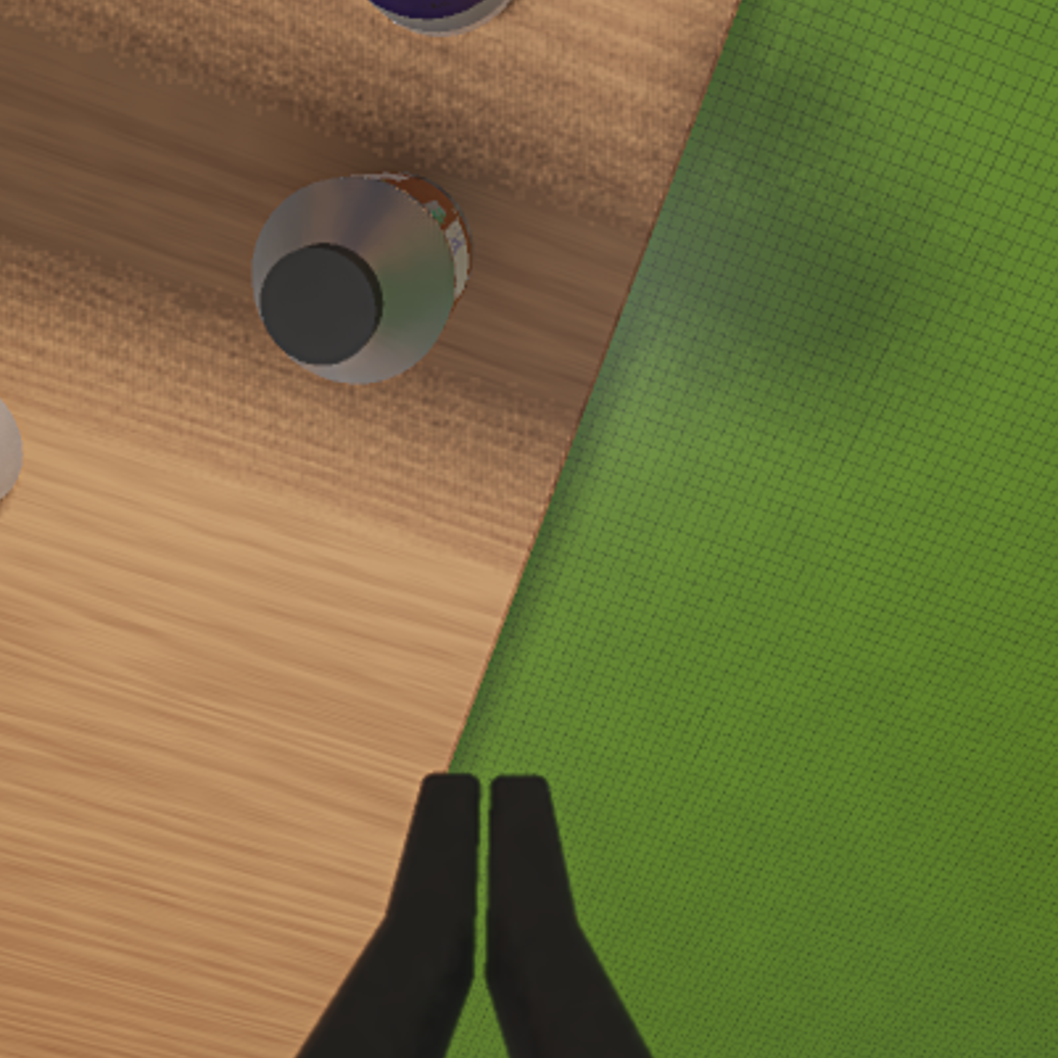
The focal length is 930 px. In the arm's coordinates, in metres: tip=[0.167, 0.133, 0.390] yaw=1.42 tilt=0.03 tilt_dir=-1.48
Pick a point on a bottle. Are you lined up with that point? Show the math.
Bottle: pixel (341, 291)
Spot straight below the gripper: (522, 348)
Error right in the picture ≈ -0.046 m
Error up in the picture ≈ 0.043 m
Picture right, in the arm's axes = (cos(yaw), sin(yaw)) = (cos(1.42), sin(1.42)) = (0.150, 0.989)
Picture up, in the arm's axes = (-sin(yaw), cos(yaw)) = (-0.989, 0.150)
Move = error right × picture right + error up × picture up = -0.046 × (0.150, 0.989) + 0.043 × (-0.989, 0.150) = (-0.049, -0.039) m
Target = tip + move = (0.167, 0.133) + (-0.049, -0.039) = (0.118, 0.094) m
Distance to move = √((-0.049)² + (-0.039)²) = 0.063 m
Lined up (within 0.02 m)? 0.063 ≥ 0.02, so no
